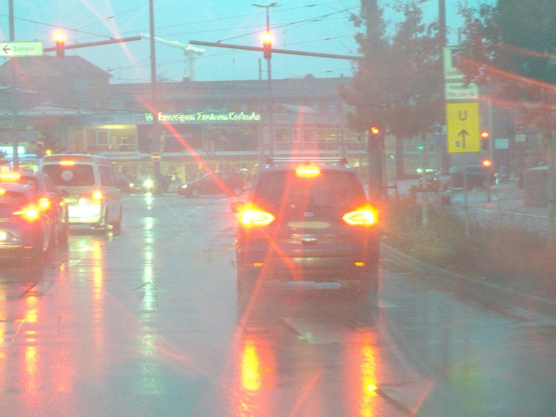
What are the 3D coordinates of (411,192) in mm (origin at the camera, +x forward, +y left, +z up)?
(26964, -2338, 282)

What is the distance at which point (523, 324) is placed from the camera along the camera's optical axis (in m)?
26.5

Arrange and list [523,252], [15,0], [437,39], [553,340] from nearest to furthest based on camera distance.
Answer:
1. [523,252]
2. [553,340]
3. [437,39]
4. [15,0]

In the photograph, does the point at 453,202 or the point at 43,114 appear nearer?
the point at 453,202

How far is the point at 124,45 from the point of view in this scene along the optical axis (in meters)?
51.3

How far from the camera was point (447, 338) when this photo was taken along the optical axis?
26769mm

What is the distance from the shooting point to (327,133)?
26921 mm

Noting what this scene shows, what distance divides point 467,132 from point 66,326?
1070 inches

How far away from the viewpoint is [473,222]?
26.8 metres

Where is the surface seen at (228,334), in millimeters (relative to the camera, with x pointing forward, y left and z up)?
(19038, 603, -1540)

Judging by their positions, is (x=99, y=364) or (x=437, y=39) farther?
(x=99, y=364)

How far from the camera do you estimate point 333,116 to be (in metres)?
27.0

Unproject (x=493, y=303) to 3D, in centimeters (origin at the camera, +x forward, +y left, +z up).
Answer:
(2674, -373, -163)

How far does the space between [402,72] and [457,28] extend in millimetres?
1204

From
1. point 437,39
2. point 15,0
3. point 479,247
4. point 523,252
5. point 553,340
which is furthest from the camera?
point 15,0

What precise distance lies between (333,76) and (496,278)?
4505 millimetres

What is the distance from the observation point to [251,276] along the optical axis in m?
19.1

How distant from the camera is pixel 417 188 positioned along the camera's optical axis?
26912 mm

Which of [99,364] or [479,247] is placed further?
[99,364]

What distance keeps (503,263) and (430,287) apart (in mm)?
1312

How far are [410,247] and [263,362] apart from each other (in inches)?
332

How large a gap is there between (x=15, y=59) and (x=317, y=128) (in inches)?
1017

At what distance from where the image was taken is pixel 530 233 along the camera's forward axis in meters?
24.4
